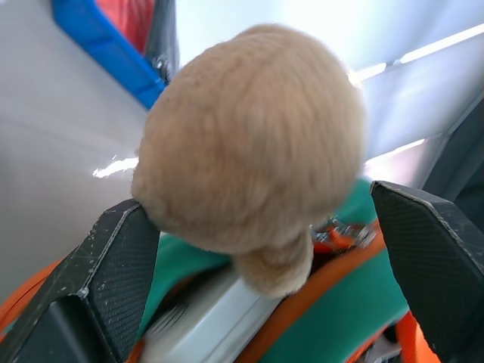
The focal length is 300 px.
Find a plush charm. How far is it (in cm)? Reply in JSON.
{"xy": [252, 145], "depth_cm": 7.6}
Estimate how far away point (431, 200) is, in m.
0.08
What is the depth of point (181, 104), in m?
0.08
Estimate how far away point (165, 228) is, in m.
0.09
